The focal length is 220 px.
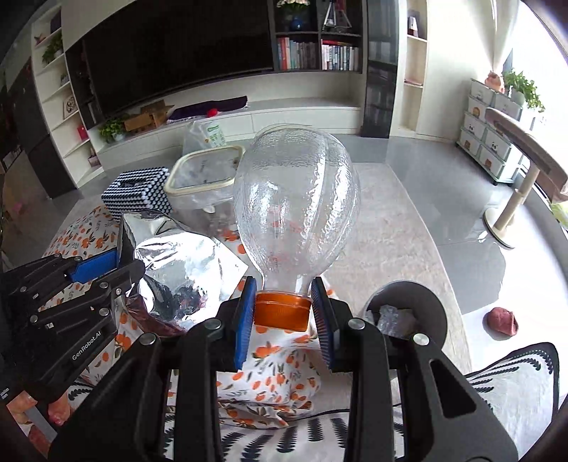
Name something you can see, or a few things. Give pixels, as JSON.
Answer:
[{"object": "clear bottle", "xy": [296, 206]}]

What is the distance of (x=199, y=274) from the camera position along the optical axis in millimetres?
179

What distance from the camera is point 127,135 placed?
165.7 centimetres

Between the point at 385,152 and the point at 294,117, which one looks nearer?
the point at 385,152

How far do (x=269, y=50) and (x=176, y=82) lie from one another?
765 millimetres

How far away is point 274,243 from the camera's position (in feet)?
0.334

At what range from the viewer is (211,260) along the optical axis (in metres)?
0.196

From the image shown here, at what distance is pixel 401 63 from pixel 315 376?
76.87 inches

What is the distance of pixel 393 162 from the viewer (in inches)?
52.69

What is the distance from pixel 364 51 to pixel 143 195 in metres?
1.678

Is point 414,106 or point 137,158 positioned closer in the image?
point 414,106

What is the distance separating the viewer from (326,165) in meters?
0.097

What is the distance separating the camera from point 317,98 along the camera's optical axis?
5.552 ft

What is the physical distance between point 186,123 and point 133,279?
72.57 inches

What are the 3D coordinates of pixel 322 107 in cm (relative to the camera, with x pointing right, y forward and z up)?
(31.3, 152.0, 96.0)

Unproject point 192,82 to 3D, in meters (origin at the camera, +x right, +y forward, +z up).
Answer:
(-0.709, 1.319, 1.139)

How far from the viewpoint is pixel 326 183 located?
96 millimetres

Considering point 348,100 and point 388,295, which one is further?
point 348,100
